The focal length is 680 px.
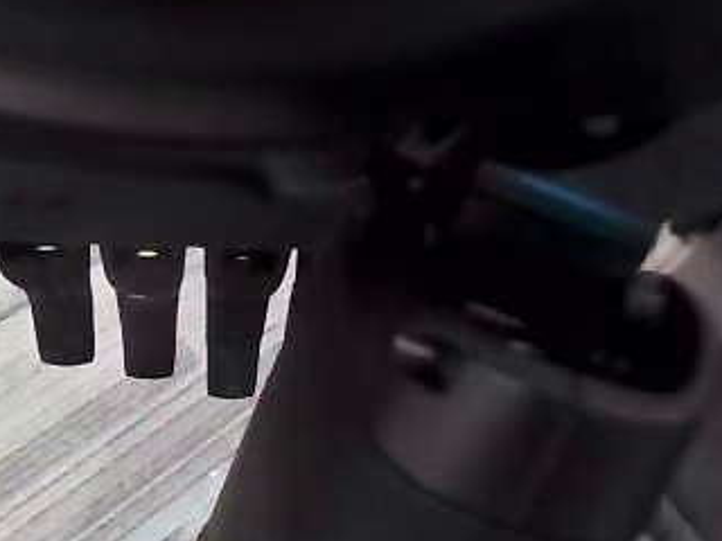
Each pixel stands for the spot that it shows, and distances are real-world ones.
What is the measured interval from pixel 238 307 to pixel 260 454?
0.232 feet

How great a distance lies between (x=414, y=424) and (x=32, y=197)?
44 mm

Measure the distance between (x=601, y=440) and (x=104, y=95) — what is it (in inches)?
2.05

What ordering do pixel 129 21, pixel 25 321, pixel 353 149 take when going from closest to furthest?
pixel 129 21 < pixel 353 149 < pixel 25 321

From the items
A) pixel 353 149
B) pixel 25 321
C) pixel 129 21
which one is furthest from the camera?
pixel 25 321

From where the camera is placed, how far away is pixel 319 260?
0.082 meters

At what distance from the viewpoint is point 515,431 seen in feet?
0.203

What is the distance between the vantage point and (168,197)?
65mm

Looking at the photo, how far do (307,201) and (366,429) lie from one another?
0.079ft

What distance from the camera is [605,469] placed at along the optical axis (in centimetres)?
6.6

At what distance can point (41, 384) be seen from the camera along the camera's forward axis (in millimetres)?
560

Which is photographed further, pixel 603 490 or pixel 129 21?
pixel 603 490

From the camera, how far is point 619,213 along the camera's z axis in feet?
0.236

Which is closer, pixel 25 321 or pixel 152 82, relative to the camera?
pixel 152 82

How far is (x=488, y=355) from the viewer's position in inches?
2.51

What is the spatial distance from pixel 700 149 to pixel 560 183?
12 mm

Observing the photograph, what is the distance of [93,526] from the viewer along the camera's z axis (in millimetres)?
531

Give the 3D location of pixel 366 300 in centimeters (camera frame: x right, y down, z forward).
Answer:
(0.0, 0.3, 7.2)

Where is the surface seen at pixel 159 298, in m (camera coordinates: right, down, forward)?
(-0.051, 0.007, 0.166)

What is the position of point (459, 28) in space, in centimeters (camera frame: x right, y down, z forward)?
(0.6, -1.6, 5.1)

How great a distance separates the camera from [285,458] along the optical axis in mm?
74

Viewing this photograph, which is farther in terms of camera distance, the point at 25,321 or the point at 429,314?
the point at 25,321
